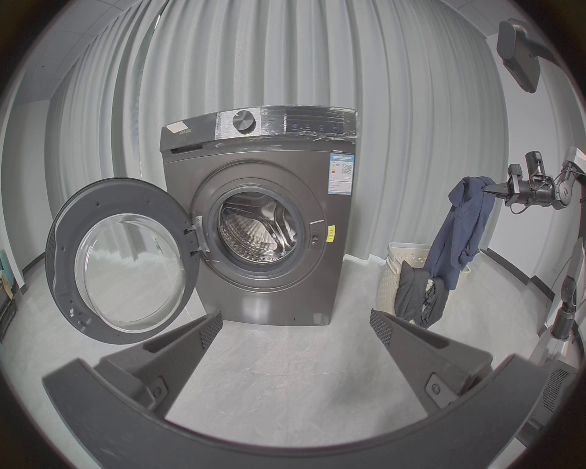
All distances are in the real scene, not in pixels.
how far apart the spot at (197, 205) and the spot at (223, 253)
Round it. 19 cm
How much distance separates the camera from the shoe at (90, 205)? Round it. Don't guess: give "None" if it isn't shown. None
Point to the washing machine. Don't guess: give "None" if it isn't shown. (269, 214)
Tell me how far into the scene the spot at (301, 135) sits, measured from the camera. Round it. 36 cm
